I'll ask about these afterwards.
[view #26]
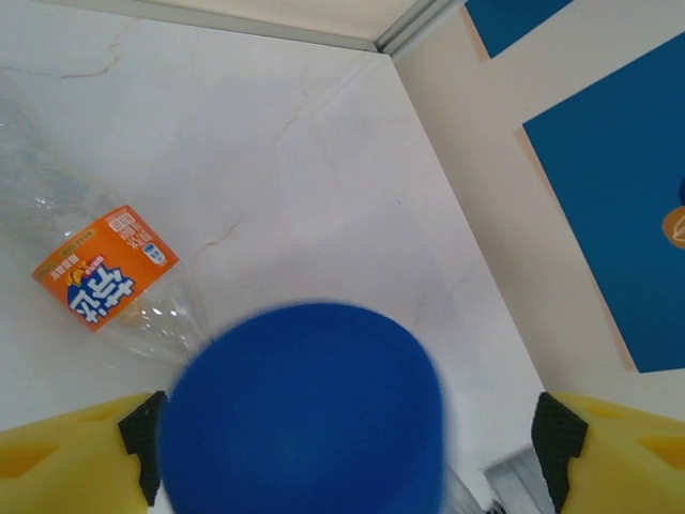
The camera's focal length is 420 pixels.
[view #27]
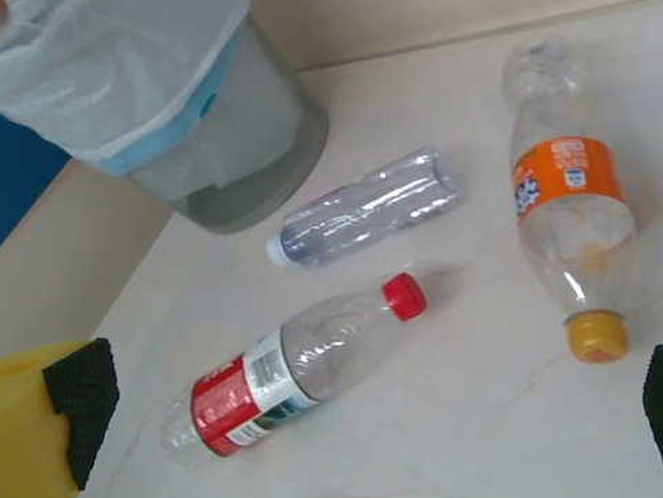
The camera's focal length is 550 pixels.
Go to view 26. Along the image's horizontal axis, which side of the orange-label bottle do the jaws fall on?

right

